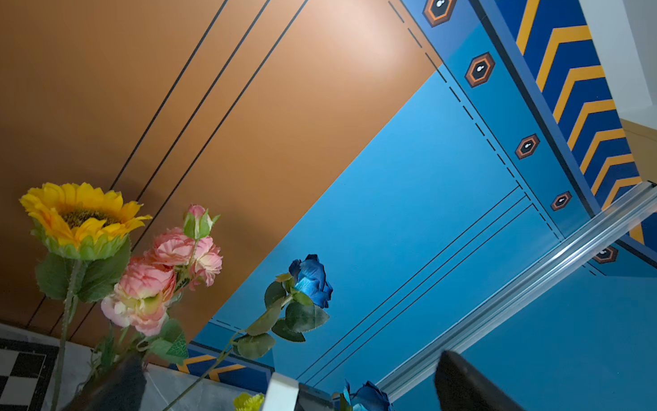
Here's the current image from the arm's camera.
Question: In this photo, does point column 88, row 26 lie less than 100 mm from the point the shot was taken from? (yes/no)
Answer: No

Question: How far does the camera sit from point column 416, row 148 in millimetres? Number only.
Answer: 520

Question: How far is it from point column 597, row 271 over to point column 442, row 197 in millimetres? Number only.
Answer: 425

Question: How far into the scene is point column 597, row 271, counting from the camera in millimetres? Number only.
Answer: 743

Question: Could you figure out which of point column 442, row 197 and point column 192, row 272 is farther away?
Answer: point column 442, row 197

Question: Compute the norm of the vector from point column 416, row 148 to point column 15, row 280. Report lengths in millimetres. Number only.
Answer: 687

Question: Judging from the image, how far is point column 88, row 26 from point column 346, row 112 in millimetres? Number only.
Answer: 333

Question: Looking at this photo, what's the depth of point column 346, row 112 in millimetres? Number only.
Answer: 449

